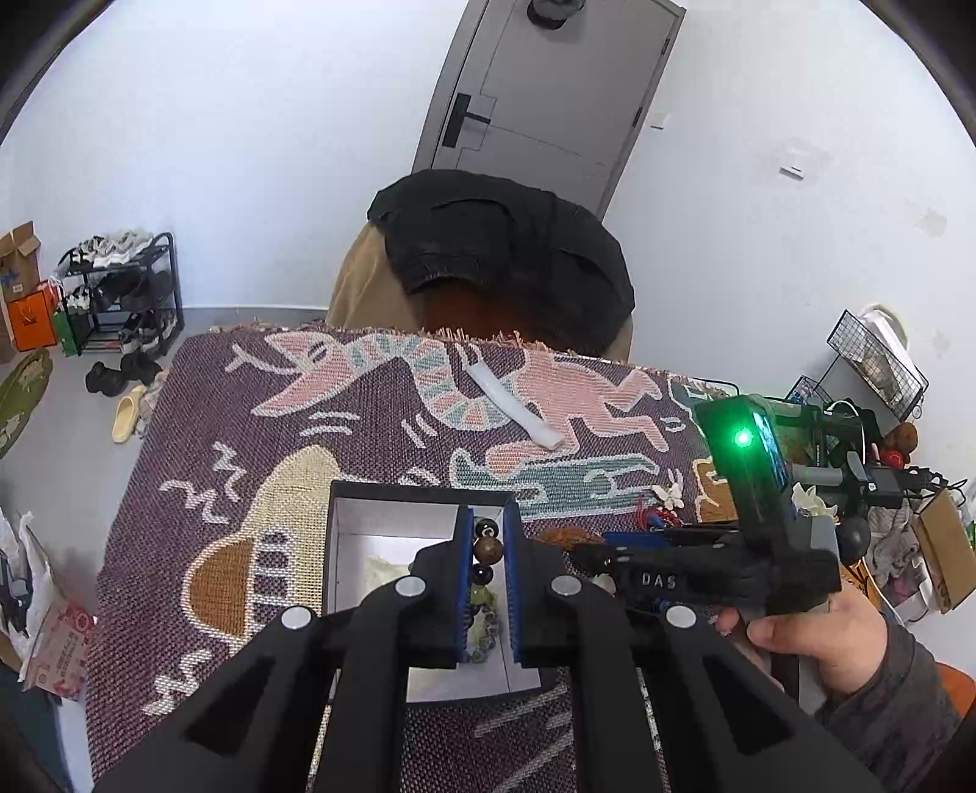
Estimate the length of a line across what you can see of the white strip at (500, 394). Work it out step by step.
Physical size ≈ 12.0 cm
Opposite edges: (469, 365), (557, 447)
Size in the image = √((557 - 469)² + (447 - 365)²) = 120 px
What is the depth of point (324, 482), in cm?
24.9
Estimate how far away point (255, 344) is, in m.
0.301
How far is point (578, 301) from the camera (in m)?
0.586
